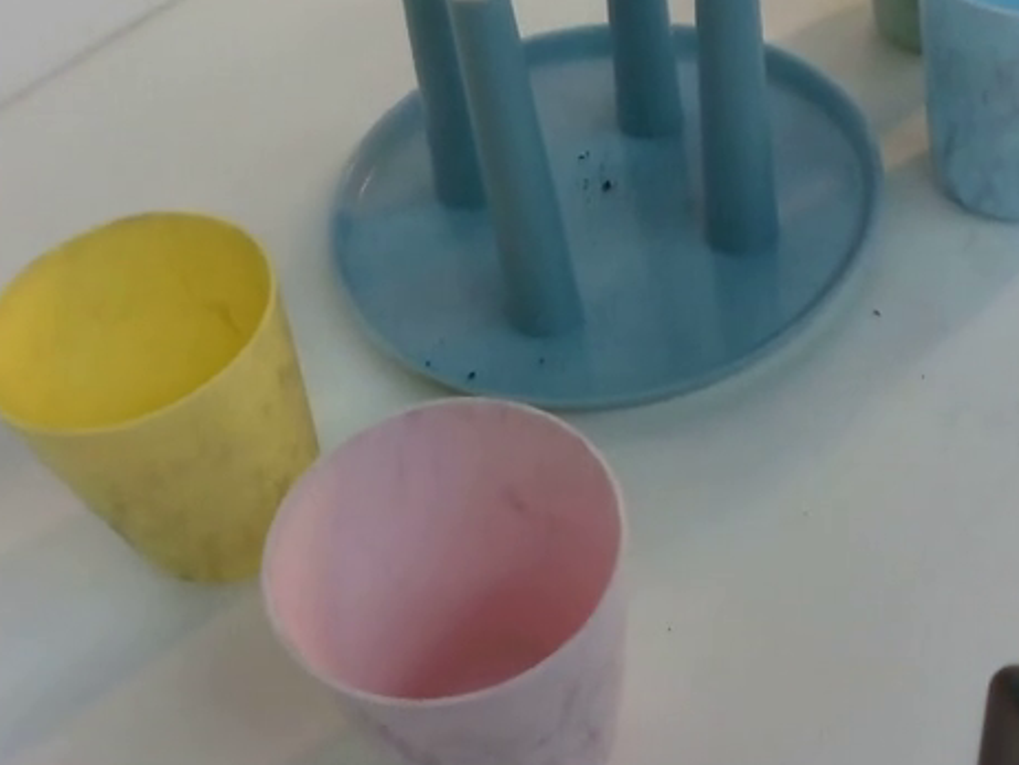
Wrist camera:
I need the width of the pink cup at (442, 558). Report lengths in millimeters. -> 96
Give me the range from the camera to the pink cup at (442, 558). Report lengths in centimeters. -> 33.8
